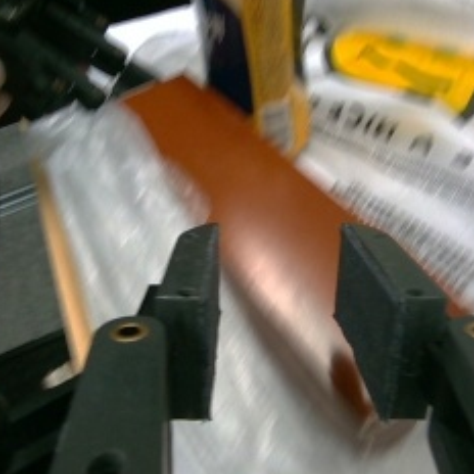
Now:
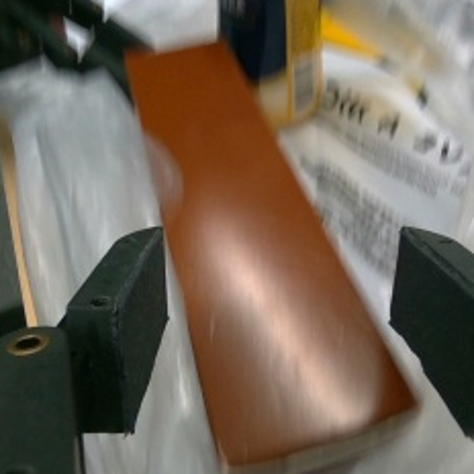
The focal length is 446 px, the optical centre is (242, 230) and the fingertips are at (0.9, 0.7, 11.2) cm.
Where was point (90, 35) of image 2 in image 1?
[114, 78]
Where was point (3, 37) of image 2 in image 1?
[38, 84]
